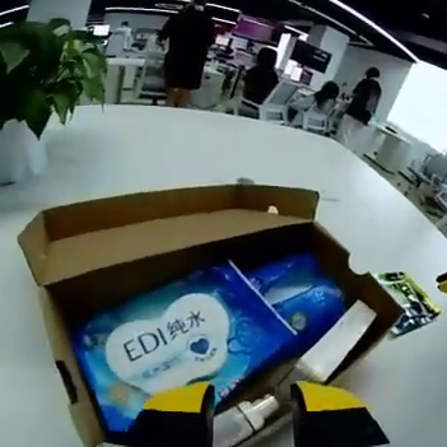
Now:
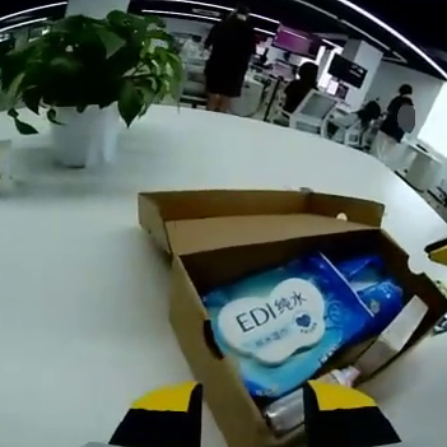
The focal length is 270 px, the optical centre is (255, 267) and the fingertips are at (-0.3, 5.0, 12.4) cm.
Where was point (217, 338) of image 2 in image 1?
[97, 370]
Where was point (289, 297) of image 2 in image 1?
[185, 318]
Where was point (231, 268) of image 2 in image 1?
[117, 288]
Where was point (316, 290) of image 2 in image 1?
[220, 307]
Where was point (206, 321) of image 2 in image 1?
[59, 362]
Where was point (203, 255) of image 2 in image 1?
[73, 280]
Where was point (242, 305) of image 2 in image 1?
[131, 329]
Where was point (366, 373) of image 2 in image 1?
[285, 405]
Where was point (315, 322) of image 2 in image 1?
[214, 347]
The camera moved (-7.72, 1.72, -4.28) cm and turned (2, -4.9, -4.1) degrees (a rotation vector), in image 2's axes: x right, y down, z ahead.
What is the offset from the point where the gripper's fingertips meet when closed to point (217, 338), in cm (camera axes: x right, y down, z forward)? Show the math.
In image 1: (97, 370)
Lens distortion: too large to triangulate
Depth by eye ~ 22.8 cm
Right of the camera ~ -3.4 cm
Down from the camera ~ 6.2 cm
Offset = (right, down, depth) - fingertips = (-3.4, 6.2, 22.8) - (-0.3, 5.0, 12.4) = (-3.1, 1.2, 10.4) cm
Is that point where the fingertips would close? no
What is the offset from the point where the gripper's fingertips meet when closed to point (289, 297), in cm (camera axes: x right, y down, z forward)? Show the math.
In image 1: (185, 318)
Lens distortion: small
Without the rotation = (185, 318) rotated by (-2, 4.9, 4.1) degrees = (205, 322)
Shift in x = 205 - 289 = -84 px
Pixels from centre = 205 - 255 = -50 px
Depth = (focal length * move right - pixels from centre * move ahead) / shift = (270 * (-7.72) - (-50) * (-4.28)) / (-84) = (-2084.4 - 214) / (-84) = -2298.4 / (-84) = 27.4 cm
Right of the camera = (x - centre x) * depth / focal length = (289 - 255) * 27.4 / 270 = 3.5 cm
Down from the camera = (y - centre y) * depth / focal length = (297 - 267) * 27.4 / 270 = 3.0 cm
Offset = (right, down, depth) - fingertips = (3.5, 3.0, 27.4) - (-0.3, 5.0, 12.4) = (3.8, -2.0, 15.0) cm
Is that point where the fingertips would close? no
